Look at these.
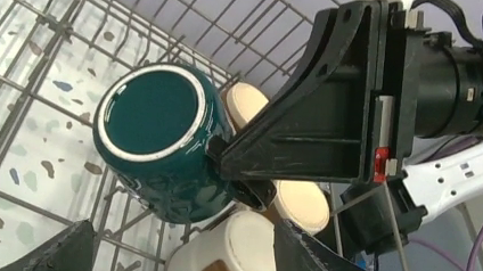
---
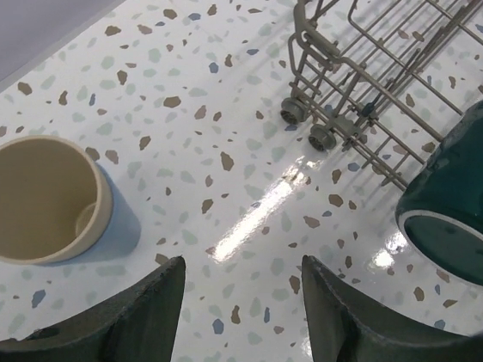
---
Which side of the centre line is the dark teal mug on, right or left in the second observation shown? right
